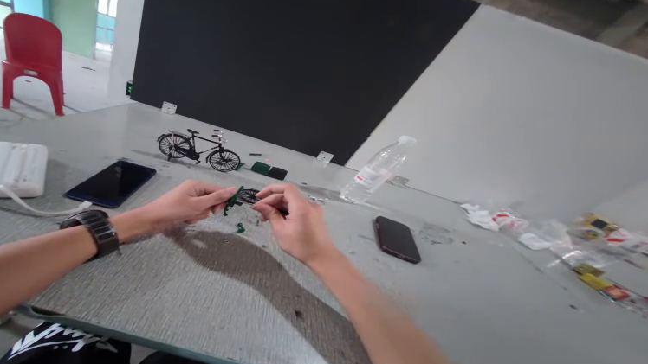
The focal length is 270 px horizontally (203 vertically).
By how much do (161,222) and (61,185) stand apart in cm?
19.8

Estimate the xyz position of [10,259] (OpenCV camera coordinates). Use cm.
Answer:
(-25.0, 8.3, 15.4)

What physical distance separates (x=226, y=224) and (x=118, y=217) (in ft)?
0.575

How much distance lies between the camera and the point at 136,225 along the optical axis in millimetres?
250

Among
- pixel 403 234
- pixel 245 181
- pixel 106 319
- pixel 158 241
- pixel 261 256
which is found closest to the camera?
pixel 106 319

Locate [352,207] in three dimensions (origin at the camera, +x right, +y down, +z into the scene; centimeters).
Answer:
(6.2, 8.2, 68.7)

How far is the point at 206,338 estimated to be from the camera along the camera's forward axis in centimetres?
22.3

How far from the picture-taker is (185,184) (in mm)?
310

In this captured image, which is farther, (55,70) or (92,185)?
(55,70)

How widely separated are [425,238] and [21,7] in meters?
6.027

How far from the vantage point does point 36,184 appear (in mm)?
262

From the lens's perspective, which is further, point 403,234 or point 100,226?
point 403,234

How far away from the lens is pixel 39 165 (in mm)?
292

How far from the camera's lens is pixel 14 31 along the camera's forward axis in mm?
1428

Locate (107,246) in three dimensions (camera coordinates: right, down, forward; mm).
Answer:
(-222, 89, 228)

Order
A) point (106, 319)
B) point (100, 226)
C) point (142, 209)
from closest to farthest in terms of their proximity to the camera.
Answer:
1. point (106, 319)
2. point (100, 226)
3. point (142, 209)

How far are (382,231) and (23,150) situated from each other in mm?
665

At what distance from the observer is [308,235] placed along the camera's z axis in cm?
31.1

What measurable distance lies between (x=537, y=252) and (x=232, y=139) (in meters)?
0.987

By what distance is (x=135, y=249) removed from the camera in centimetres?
27.1

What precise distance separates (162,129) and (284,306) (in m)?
0.647

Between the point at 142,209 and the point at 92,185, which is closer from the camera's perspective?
the point at 142,209

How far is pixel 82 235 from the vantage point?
203 mm
